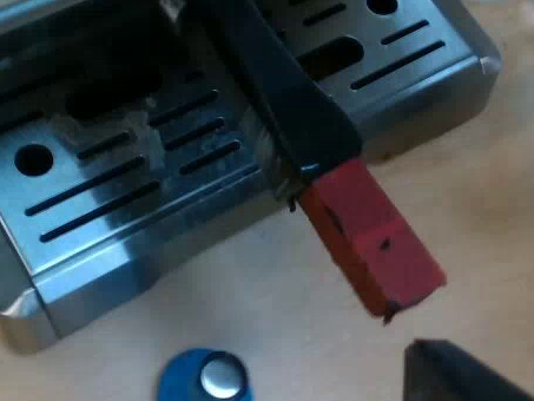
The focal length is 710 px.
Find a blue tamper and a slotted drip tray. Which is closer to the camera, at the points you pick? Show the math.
Blue tamper: at (205, 396), depth ~ 31.6 cm
Slotted drip tray: at (98, 190), depth ~ 35.8 cm
Comparison: 31.6 < 35.8
Closer: blue tamper
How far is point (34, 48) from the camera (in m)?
0.381
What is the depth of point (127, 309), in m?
0.397
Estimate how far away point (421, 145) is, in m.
0.454
